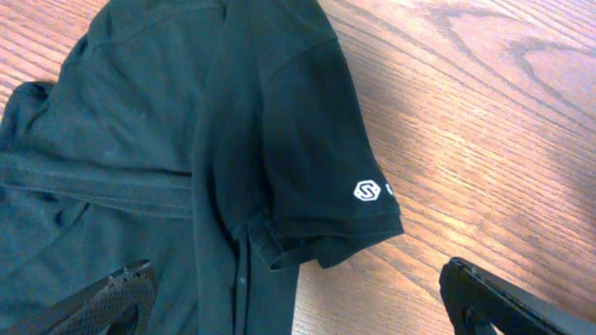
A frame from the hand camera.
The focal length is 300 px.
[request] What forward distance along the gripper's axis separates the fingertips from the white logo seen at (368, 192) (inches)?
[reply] 5.0
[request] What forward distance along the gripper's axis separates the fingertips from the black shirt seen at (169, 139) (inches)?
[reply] 5.6
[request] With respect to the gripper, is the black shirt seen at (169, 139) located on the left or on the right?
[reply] left
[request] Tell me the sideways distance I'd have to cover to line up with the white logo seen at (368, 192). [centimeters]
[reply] right by 5.2
